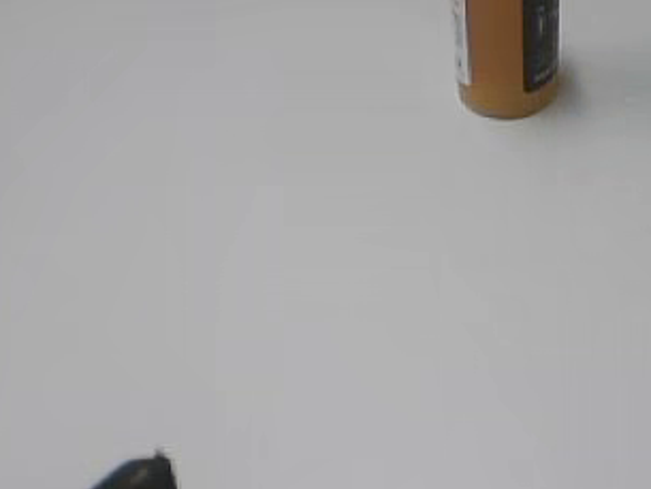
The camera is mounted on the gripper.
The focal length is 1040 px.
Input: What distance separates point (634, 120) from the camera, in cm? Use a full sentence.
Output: The z-distance from the camera to point (634, 120) is 46.5cm.
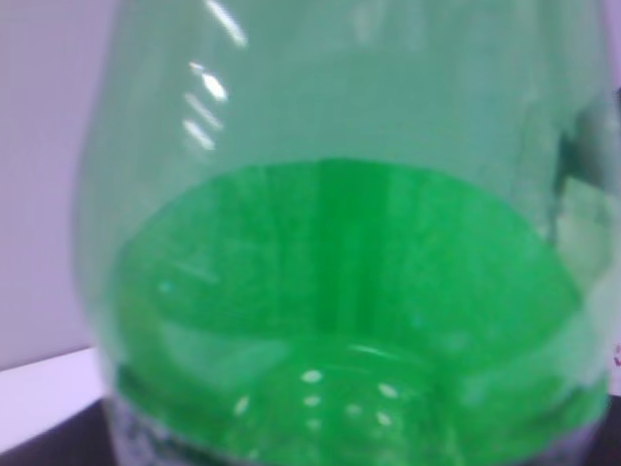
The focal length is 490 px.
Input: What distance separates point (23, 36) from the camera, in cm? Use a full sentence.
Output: The z-distance from the camera to point (23, 36) is 22.6cm.
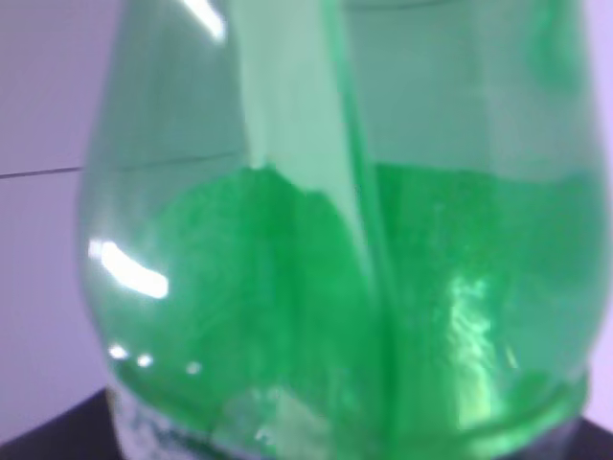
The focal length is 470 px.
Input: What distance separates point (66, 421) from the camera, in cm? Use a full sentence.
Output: The z-distance from the camera to point (66, 421) is 7.0cm.
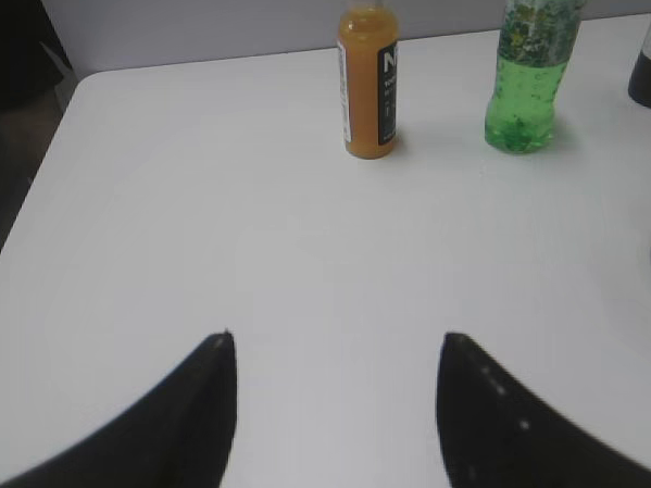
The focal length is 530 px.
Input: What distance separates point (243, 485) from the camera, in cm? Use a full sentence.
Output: The z-distance from the camera to point (243, 485) is 29.7cm.
